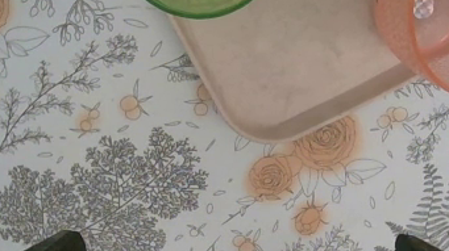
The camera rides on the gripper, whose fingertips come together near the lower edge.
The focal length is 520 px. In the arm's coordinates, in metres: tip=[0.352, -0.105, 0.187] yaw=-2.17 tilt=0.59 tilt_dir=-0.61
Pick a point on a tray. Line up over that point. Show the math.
Tray: at (295, 59)
Spot straight below the gripper: (238, 130)
Offset right in the picture ≈ 0.034 m
Offset up in the picture ≈ 0.043 m
Picture right, in the arm's axes = (cos(yaw), sin(yaw)) = (cos(-2.17), sin(-2.17)) = (-0.564, -0.826)
Picture up, in the arm's axes = (-sin(yaw), cos(yaw)) = (0.826, -0.564)
Move = offset right · picture right + offset up · picture up = 0.034 · (-0.564, -0.826) + 0.043 · (0.826, -0.564) = (0.016, -0.052) m
Target = tip + move = (0.352, -0.105) + (0.016, -0.052) = (0.368, -0.157) m
Distance to move = √(0.016² + (-0.052)²) = 0.054 m
Already lined up (within 0.02 m)? 0.054 ≥ 0.02, so no
